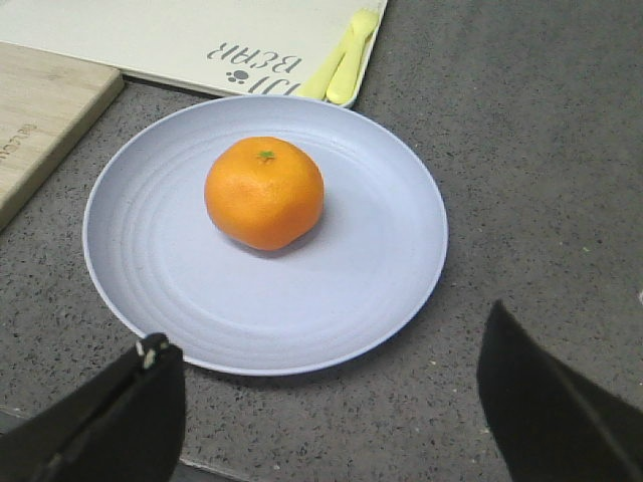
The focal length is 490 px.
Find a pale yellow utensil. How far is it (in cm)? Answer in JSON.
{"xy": [345, 63], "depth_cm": 45.5}
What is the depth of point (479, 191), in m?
0.381
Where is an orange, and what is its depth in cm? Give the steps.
Location: (264, 192)
Edge pixels: (212, 166), (319, 219)
Size in the image = sqrt((319 - 212)**2 + (219 - 166)**2) = 119 px
Actual size ~ 7.5 cm
Distance = focal length * actual size / size in the image = 490 * 7.5 / 119 = 30.9 cm
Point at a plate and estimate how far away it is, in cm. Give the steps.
Location: (180, 272)
Edge pixels: (82, 236), (447, 236)
Size in the image = 447 - 82 = 365 px
Actual size ~ 21.9 cm
Distance = focal length * actual size / size in the image = 490 * 21.9 / 365 = 29.4 cm
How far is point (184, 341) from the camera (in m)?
0.275
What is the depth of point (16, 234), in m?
0.327
